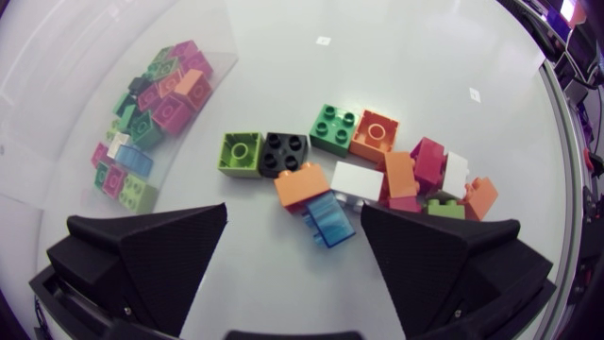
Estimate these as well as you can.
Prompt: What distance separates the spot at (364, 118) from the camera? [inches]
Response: 6.3

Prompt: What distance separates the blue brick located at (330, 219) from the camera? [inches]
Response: 4.9

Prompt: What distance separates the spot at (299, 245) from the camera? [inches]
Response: 5.8

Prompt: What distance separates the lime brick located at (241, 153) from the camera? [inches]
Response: 6.6

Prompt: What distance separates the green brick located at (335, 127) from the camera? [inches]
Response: 6.3

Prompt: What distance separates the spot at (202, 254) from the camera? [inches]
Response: 3.0

